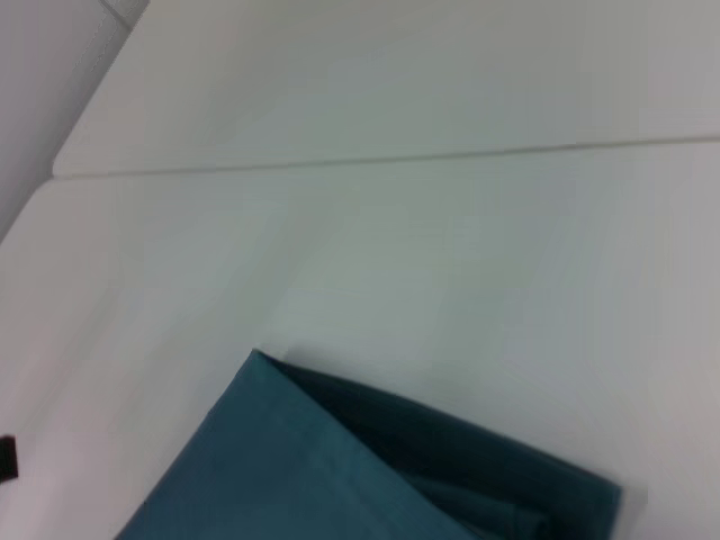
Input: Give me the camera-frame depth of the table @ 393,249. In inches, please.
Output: About 15.9 in from the camera.
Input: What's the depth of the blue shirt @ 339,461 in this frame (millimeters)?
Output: Somewhere near 327 mm.
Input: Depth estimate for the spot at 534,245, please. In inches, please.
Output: Looks like 13.8 in.
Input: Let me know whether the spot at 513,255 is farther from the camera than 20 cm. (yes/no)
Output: yes
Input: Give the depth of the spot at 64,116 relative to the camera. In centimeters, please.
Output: Maybe 77.8 cm.
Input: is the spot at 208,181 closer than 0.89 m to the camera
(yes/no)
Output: yes
